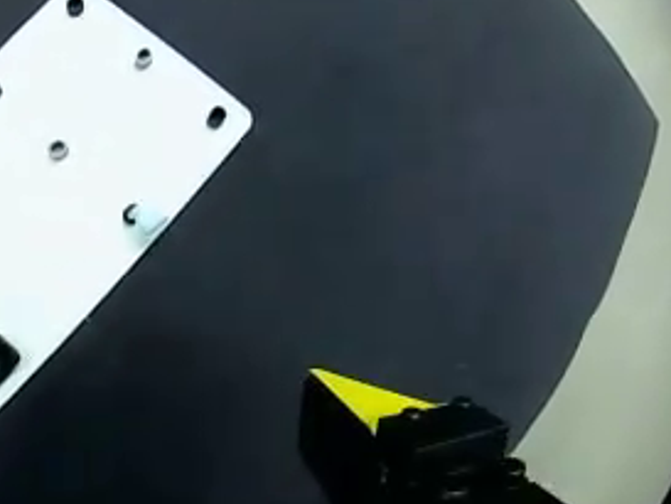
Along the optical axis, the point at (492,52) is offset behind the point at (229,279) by 0.098 meters.
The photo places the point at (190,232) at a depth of 0.306 meters.
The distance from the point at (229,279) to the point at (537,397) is 0.278 meters.
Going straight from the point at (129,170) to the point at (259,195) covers 0.083 meters.
